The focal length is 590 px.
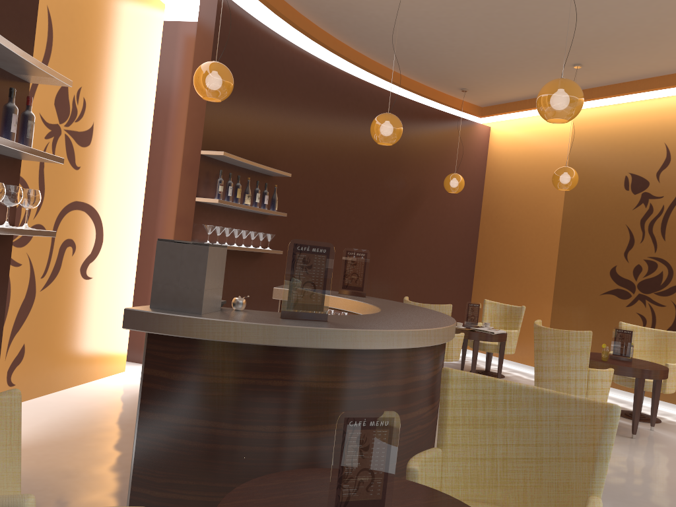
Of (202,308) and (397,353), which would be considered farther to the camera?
(397,353)

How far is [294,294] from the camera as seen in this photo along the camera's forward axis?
3.02m

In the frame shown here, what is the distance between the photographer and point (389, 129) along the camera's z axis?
5.23 m

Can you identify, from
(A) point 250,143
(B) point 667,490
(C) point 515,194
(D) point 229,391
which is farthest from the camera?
(C) point 515,194

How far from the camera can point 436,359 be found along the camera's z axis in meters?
3.54

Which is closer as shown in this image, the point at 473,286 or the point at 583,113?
the point at 583,113

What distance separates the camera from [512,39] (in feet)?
21.1

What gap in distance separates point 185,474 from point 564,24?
18.0 feet

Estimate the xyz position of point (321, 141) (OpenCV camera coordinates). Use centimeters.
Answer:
(-21, -140, 734)

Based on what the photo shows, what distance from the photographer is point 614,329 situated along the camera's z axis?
6.08m

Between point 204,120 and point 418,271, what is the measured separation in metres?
4.49

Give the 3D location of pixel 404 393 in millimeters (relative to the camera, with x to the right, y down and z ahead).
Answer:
(365, 773, 3225)

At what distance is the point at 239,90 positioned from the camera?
5.99 metres

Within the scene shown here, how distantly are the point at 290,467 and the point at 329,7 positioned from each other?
4885 millimetres

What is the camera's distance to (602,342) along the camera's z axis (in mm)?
7800

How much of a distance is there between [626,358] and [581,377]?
1.09 meters

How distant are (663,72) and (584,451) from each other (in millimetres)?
6176

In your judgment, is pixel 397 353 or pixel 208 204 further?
pixel 208 204

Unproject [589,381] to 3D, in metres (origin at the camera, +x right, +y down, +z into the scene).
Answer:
(2.27, 1.15, 5.27)

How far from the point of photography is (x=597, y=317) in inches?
311

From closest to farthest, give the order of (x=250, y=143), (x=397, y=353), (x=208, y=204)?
(x=397, y=353) → (x=208, y=204) → (x=250, y=143)

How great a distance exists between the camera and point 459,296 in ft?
31.3

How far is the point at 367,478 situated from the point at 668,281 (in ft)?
22.1
